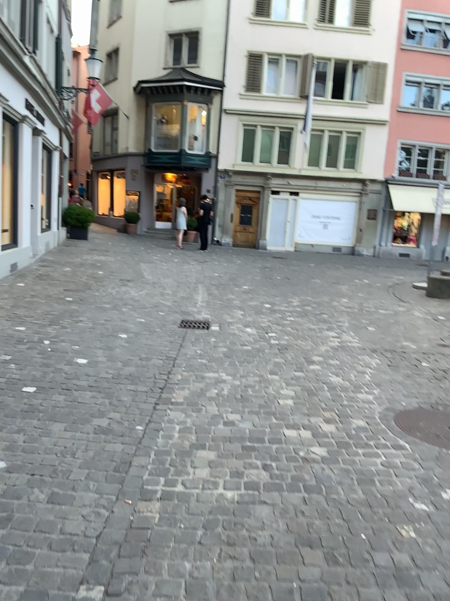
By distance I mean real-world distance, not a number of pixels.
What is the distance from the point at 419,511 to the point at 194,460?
3.77 ft

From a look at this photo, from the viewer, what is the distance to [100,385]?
3.71 metres

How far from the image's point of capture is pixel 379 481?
262 cm

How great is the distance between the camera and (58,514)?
216cm

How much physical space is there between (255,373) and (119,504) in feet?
7.07

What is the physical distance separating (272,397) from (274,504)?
142 centimetres

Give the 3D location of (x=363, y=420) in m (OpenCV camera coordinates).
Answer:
(0.95, 0.86, 3.41)

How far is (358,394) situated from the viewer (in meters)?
3.88

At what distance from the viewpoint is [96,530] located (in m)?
2.08

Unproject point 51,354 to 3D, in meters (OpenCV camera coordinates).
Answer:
(-1.47, 0.52, 4.28)

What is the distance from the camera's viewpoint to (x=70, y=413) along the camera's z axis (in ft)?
10.4

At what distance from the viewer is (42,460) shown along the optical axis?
8.50 feet

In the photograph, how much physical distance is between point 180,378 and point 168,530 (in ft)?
6.45

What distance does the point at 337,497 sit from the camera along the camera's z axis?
244 centimetres

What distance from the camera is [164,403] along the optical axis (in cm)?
348

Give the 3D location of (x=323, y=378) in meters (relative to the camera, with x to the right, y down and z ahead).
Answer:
(0.84, 0.71, 4.22)

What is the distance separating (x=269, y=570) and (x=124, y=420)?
1511 mm
